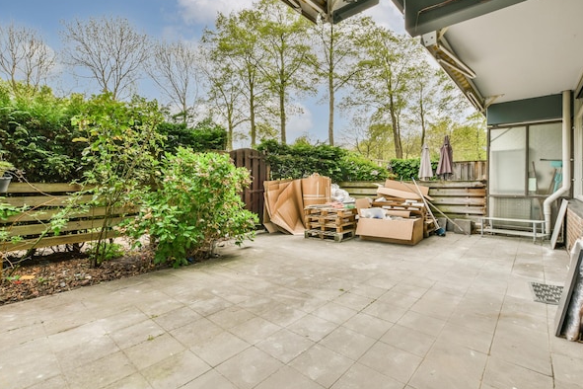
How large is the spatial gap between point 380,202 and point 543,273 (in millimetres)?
2933

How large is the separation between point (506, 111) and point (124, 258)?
780 cm

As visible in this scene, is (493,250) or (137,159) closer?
(137,159)

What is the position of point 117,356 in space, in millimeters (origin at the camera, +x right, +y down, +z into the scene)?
(-1085, 1014, 1754)

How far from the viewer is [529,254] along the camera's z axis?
4.26m

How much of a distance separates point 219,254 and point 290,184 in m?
2.64

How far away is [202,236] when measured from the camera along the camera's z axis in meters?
3.77

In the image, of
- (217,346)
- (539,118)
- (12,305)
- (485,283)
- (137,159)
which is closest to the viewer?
(217,346)

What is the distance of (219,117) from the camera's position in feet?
41.7

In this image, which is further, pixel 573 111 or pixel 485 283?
pixel 573 111

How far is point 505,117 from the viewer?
5.96 metres

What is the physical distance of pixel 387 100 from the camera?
544 inches

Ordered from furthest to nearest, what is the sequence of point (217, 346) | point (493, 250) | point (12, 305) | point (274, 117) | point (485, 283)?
point (274, 117) > point (493, 250) > point (485, 283) > point (12, 305) > point (217, 346)

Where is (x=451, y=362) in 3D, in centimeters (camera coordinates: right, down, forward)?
(96, 101, 166)

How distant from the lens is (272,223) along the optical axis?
6.43 metres

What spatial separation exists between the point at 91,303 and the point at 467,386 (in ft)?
9.78

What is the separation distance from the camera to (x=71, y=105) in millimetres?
3799

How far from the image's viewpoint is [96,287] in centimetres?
297

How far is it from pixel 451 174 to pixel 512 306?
518 centimetres

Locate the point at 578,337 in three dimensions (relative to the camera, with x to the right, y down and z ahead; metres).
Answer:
(1.98, 0.98, 1.90)

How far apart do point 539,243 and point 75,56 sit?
525 inches

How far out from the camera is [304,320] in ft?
7.23

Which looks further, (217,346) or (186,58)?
(186,58)
